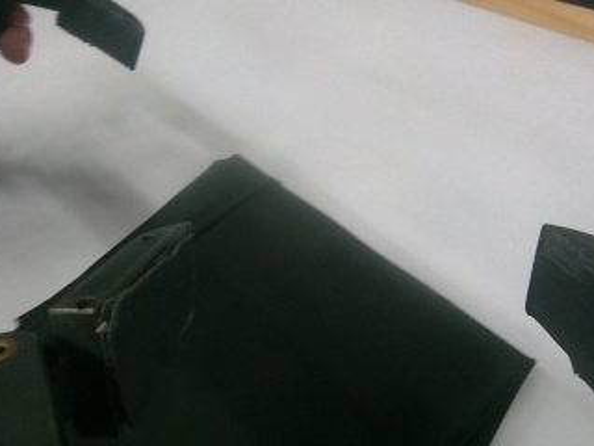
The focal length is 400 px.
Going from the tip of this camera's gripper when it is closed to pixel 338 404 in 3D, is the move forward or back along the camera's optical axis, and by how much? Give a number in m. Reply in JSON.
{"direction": "forward", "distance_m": 0.067}

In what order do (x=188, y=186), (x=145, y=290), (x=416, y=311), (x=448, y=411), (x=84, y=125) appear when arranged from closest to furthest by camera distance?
(x=145, y=290)
(x=448, y=411)
(x=416, y=311)
(x=188, y=186)
(x=84, y=125)

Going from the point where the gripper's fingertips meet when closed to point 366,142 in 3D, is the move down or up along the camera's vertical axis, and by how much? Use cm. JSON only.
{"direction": "up", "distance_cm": 6.3}

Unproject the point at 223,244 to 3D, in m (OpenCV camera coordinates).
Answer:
(-0.041, 0.012, 0.233)

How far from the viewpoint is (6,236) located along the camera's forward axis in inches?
10.72

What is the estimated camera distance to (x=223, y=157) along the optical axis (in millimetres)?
292

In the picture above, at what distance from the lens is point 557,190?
9.38 inches

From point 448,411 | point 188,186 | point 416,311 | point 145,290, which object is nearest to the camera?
point 145,290

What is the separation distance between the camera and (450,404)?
174 mm

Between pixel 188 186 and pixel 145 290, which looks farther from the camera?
pixel 188 186

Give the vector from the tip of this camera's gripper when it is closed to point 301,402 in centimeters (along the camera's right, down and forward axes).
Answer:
(-1.3, 7.4, 6.9)

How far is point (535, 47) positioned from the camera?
332 mm

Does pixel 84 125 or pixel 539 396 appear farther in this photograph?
pixel 84 125

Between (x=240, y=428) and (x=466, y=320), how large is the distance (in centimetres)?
11.8

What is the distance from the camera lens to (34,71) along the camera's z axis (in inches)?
15.43

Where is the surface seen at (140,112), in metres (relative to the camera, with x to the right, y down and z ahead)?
(-0.127, -0.090, 0.335)

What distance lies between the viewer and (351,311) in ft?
0.676

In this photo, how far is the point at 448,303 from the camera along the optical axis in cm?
20.3

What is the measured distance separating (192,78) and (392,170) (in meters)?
0.199

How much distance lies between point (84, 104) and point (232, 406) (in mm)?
289

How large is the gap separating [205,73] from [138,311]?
326 millimetres

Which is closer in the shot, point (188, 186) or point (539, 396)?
point (539, 396)

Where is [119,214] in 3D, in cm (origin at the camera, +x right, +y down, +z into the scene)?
(-11.6, -0.5, 27.2)

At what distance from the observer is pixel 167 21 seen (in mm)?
423

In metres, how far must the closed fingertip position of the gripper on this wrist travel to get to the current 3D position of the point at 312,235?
0.126

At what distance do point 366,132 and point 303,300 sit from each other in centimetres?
13.9

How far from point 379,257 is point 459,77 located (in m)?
0.184
